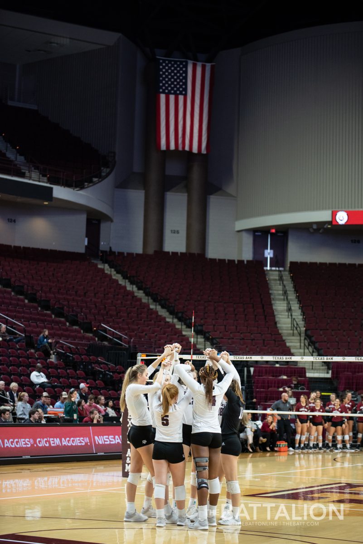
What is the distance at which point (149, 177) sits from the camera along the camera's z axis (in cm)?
3431

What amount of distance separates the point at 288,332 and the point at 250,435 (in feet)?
35.5

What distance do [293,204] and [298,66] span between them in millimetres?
6654

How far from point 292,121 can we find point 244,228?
18.5ft

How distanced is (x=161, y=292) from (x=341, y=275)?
9.09 meters

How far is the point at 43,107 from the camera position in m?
35.5

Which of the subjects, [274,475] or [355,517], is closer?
[355,517]

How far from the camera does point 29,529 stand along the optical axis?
782cm

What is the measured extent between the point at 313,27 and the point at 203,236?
1120cm

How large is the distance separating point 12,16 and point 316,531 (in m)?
29.6

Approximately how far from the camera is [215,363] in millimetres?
8453

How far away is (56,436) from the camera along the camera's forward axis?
15523mm

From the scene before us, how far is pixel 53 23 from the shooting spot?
32.6 metres

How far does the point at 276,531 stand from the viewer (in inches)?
308

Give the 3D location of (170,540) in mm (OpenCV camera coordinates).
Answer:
(-113, 2797, 7359)

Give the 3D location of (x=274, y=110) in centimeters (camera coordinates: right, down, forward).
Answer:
(452, -783, 3428)

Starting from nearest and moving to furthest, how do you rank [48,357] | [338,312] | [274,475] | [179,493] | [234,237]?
[179,493]
[274,475]
[48,357]
[338,312]
[234,237]

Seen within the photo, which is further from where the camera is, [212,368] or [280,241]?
[280,241]

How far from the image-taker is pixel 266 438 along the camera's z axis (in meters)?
20.2

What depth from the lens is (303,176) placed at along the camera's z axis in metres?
33.3

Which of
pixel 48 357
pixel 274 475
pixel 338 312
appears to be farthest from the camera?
pixel 338 312

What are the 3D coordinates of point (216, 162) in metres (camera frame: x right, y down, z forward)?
(1.79, -5.60, 36.25)

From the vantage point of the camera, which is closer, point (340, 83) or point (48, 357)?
point (48, 357)
